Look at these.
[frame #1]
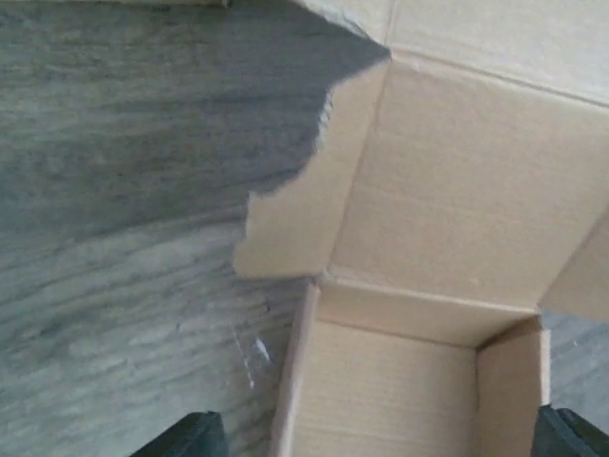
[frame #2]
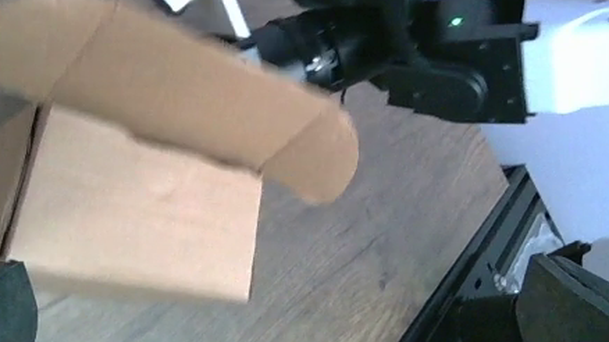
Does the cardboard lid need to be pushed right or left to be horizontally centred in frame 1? left
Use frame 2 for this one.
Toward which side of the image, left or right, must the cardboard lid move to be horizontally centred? right
